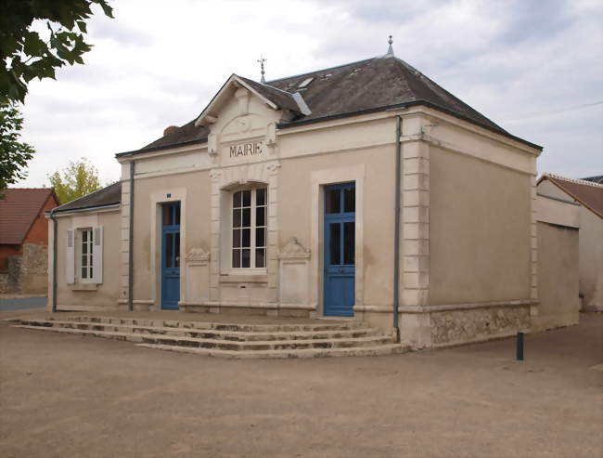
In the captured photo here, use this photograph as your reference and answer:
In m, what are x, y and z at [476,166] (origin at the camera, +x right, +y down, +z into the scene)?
(3.40, -1.21, 13.22)

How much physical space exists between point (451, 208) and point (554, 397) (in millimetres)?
5399

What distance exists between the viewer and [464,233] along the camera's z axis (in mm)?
12773

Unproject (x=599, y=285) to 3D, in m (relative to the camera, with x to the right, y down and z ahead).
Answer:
(9.08, 1.72, 20.67)

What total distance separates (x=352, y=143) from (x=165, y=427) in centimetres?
760

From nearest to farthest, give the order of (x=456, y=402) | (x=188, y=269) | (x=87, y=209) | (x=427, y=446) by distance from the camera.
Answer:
(x=427, y=446) → (x=456, y=402) → (x=188, y=269) → (x=87, y=209)

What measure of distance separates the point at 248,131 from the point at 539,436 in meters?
9.61

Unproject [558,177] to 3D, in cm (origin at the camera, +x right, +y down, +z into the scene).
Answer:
(880, -175, 2331)

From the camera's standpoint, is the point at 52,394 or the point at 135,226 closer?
the point at 52,394

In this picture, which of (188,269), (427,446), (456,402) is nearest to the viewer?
(427,446)

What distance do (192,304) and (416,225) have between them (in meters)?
5.64

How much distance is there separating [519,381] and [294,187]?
6.22 meters

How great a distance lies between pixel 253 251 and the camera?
14148 millimetres

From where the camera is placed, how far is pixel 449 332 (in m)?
12.1

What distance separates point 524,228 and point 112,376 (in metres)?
9.75

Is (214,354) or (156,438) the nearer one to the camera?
(156,438)

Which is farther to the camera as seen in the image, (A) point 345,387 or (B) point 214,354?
(B) point 214,354

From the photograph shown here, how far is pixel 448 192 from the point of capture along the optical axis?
1241 cm

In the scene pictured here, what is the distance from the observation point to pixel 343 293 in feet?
41.7

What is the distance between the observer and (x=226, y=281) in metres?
14.3

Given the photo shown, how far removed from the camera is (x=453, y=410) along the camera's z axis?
6828mm

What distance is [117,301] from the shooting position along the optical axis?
16.8m

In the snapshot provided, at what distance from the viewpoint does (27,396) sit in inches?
291
